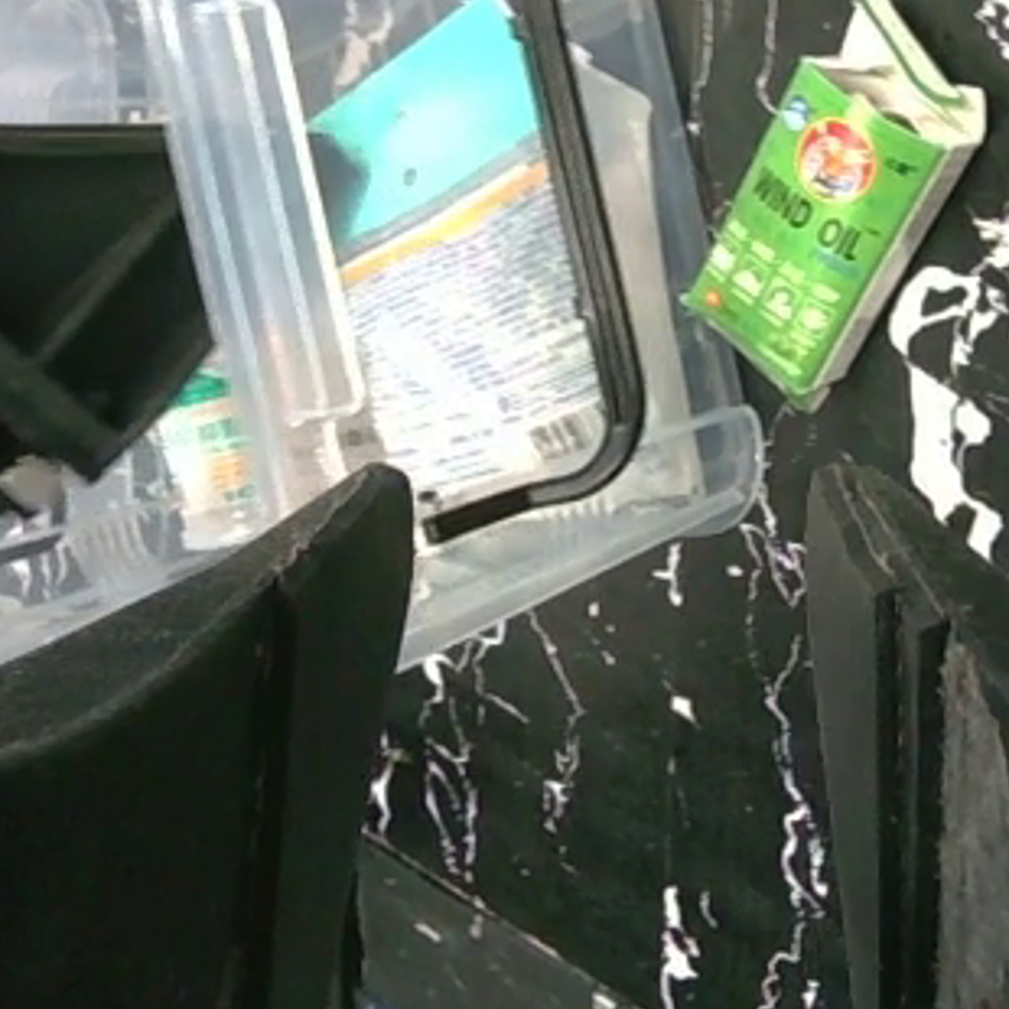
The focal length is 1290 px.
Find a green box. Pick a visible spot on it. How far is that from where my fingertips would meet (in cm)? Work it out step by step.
Where the fingertips would meet: pixel (606, 488), depth ≈ 14.9 cm
Green box: pixel (873, 138), depth ≈ 22.7 cm
Forward = object depth - fingertip depth = 22.7 - 14.9 = 7.8 cm
Right of the fingertips ≈ 4.3 cm
Down from the fingertips ≈ -5.3 cm
Distance = √(forward² + right² + down²) = √(7.8² + 4.3² + (-5.3)²) = 10.4 cm
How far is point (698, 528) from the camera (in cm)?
28.6
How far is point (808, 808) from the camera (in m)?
0.293
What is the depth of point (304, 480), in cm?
18.9
